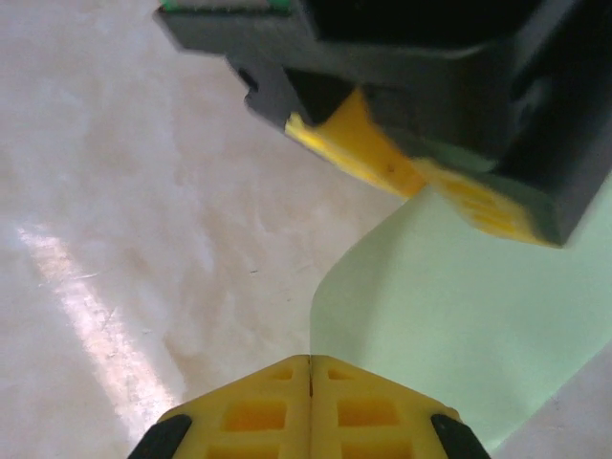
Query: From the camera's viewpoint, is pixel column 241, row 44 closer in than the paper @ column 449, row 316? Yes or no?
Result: Yes.
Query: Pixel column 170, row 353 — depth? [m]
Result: 0.130 m.
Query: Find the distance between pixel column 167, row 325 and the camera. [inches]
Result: 5.2 in.
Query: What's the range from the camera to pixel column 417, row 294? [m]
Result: 0.138 m.
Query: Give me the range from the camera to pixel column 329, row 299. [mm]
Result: 138 mm.
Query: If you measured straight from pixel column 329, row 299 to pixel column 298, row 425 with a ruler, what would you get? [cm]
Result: 7.8 cm.
